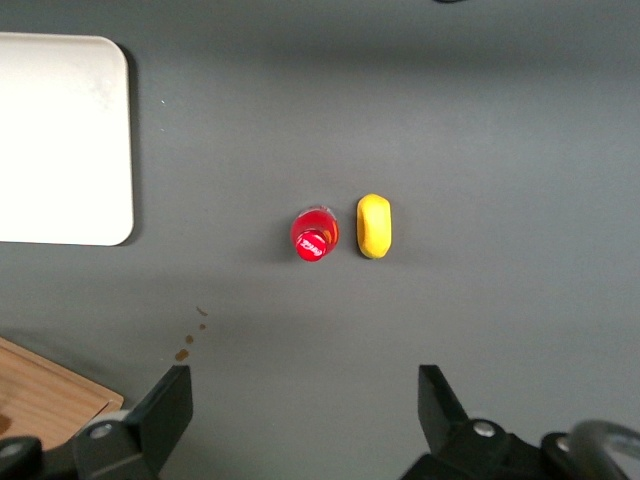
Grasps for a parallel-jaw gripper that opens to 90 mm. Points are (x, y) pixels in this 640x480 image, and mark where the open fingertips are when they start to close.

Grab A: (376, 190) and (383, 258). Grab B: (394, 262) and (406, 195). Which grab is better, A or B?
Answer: A

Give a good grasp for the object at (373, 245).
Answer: [[366, 259], [374, 192]]

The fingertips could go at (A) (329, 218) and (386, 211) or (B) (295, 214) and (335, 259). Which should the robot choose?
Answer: B

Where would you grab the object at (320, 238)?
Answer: [[289, 226], [339, 241]]

